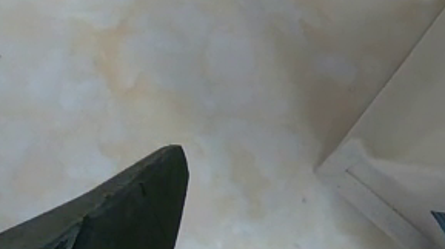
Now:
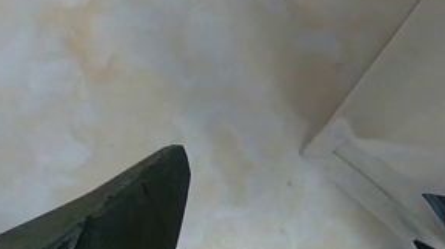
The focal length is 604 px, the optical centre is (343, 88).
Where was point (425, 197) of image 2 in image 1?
[434, 215]
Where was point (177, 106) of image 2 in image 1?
[199, 125]
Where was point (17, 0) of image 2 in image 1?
[52, 23]
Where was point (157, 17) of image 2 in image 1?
[182, 40]
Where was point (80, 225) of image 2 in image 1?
on the gripper
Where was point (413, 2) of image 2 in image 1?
[423, 28]
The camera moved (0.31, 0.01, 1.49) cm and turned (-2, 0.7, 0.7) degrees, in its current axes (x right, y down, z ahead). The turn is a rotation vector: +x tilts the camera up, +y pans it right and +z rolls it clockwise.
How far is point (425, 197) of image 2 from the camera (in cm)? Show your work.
Match in image 1: (434, 215)
Lens distortion: small
With the camera's turn undone = (434, 215) rotated by (2, -0.7, -0.7) degrees = (427, 192)
Shift in y = 192 − 197 = -5 px, too small to triangulate
Estimated depth ≈ 28.1 cm
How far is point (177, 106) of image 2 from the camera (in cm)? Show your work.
Match in image 1: (199, 125)
Lens distortion: small
With the camera's turn undone = (199, 125) rotated by (2, -0.7, -0.7) degrees = (192, 106)
Shift in x = 192 − 177 = 15 px
Pixels from centre = 192 − 343 = -151 px
Depth = (focal length × move right − pixels from centre × move ahead) / shift = (604 × 0.31 − (-151) × 1.49) / 15 = (187.24 − (-224.99)) / 15 = 412.23 / 15 = 27.5 cm
